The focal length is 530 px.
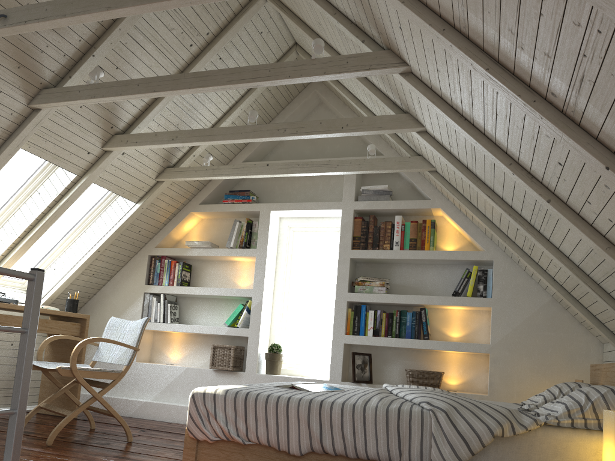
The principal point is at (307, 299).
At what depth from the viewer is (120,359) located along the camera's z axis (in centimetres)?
341

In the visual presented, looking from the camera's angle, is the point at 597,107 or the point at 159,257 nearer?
the point at 597,107

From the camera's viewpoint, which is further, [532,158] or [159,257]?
[159,257]

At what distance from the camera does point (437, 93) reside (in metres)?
2.24

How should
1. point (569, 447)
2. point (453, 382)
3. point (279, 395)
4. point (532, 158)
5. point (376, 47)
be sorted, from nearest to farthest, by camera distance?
point (569, 447) < point (532, 158) < point (279, 395) < point (376, 47) < point (453, 382)

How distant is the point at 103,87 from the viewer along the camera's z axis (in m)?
2.78

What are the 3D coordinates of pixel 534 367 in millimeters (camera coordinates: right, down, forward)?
(1515, 458, 3530)

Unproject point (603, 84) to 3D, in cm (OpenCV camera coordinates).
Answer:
(70, -50, 124)

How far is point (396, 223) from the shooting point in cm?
399

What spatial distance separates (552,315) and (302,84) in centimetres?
262

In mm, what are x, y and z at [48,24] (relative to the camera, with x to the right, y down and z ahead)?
(-1055, -1122, 2154)

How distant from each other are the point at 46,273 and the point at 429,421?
11.9 ft

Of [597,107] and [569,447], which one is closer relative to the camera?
[597,107]

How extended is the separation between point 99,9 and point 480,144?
62.6 inches

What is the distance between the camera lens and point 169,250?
457 centimetres

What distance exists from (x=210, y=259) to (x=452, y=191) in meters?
2.17

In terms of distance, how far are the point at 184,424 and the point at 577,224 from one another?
3237 millimetres

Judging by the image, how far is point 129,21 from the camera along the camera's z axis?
9.46ft

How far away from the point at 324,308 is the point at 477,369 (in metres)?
1.32

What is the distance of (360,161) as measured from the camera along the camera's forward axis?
355 cm

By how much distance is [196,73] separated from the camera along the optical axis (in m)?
2.60

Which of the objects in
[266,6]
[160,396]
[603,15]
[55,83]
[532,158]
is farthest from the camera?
[160,396]

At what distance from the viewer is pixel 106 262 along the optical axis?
14.7 ft
